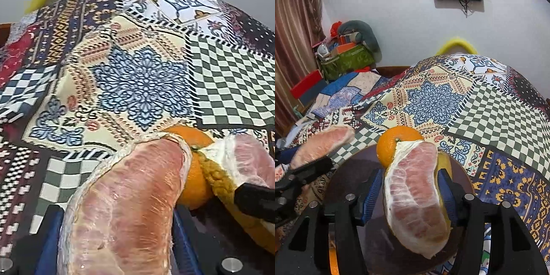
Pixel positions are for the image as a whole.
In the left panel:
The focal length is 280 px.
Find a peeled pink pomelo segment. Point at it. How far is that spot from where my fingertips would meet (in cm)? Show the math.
Where the fingertips would meet: at (118, 213), depth ≈ 13.1 cm
Peeled pink pomelo segment: at (122, 238), depth ≈ 9.6 cm
Ahead = object depth - fingertip depth = 9.6 - 13.1 = -3.5 cm
Right of the fingertips ≈ 0.2 cm
Down from the fingertips ≈ 0.0 cm
Total distance = sqrt(ahead^2 + right^2 + down^2) = sqrt((-3.5)^2 + 0.2^2 + 0.0^2) = 3.5 cm
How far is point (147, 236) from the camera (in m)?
0.098
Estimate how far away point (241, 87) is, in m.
0.331
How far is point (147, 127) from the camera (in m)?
0.279
